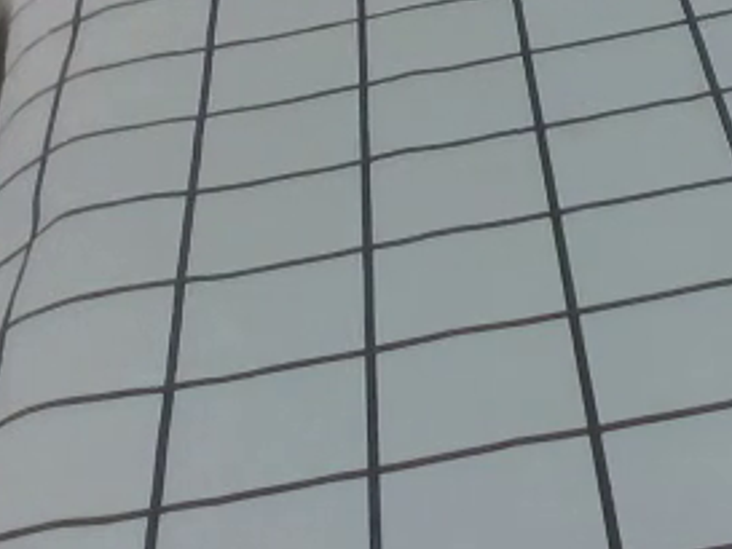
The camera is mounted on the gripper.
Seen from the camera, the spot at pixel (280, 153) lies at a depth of 44.7 cm.
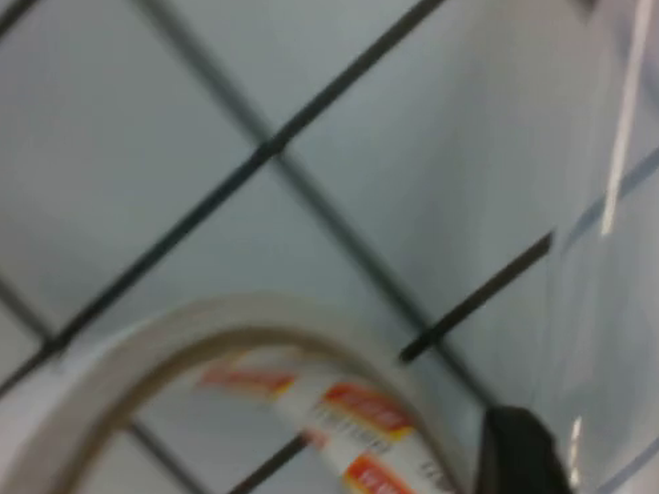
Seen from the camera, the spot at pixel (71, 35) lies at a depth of 12.8 cm.
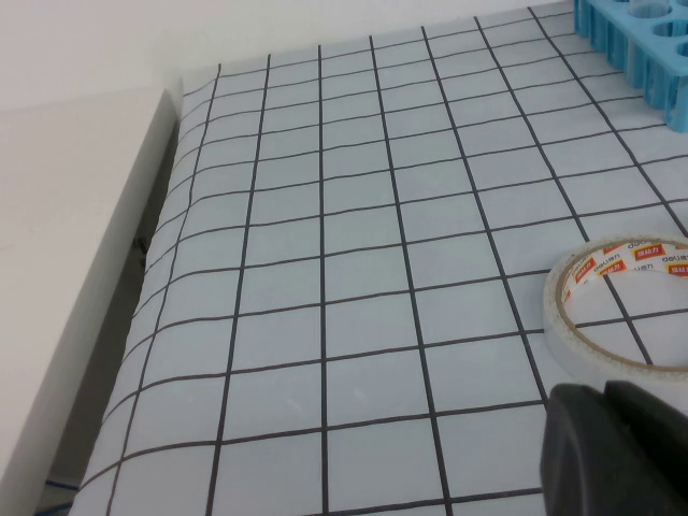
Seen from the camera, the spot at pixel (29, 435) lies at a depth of 32.3 cm.
